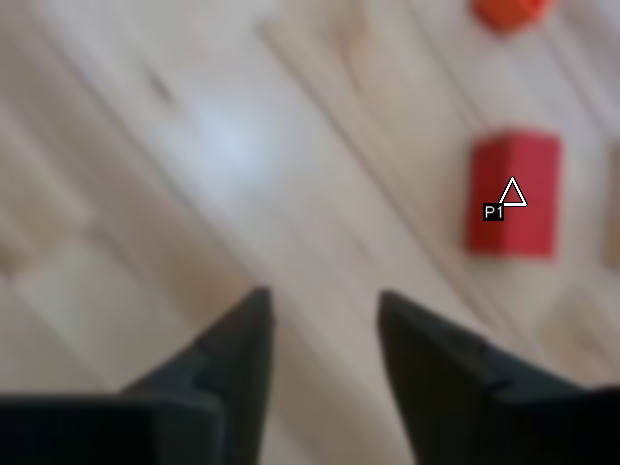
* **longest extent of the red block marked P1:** 0.059 m
